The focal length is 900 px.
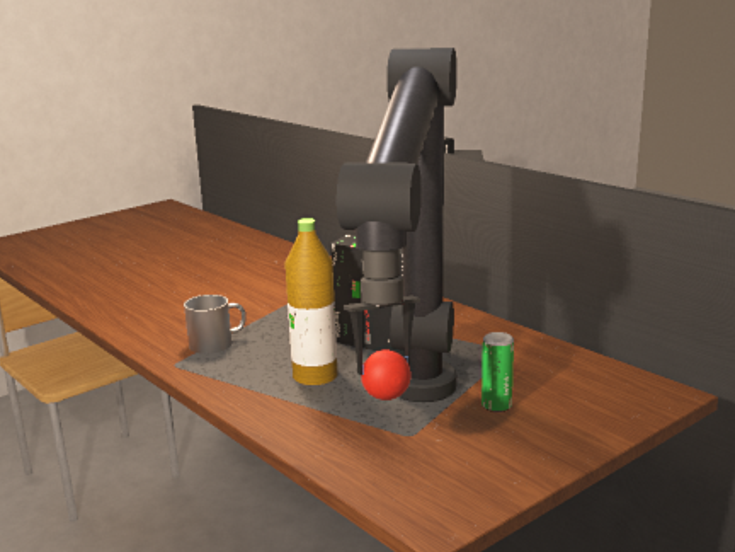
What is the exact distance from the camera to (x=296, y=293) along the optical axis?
1.650 m

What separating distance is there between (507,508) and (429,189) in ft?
1.769

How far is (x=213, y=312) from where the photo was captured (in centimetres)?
183.1

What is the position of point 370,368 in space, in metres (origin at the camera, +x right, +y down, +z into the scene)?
(0.004, 0.132, 1.285)

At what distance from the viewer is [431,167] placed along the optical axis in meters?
1.522

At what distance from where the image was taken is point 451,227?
2.220 metres

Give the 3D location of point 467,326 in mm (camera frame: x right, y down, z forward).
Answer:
(214, 108, 1953)

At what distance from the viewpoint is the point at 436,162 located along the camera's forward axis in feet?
5.002

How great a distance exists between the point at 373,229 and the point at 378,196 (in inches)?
1.87

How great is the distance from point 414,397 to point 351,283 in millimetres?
306

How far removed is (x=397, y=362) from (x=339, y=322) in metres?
0.591

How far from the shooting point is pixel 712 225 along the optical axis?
169.2cm

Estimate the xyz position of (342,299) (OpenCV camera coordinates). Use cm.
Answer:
(-5.0, 4.7, 184.4)

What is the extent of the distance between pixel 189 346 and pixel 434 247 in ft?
2.007

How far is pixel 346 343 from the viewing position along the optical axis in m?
1.876

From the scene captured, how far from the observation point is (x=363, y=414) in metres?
1.593

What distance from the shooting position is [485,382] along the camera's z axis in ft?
5.181
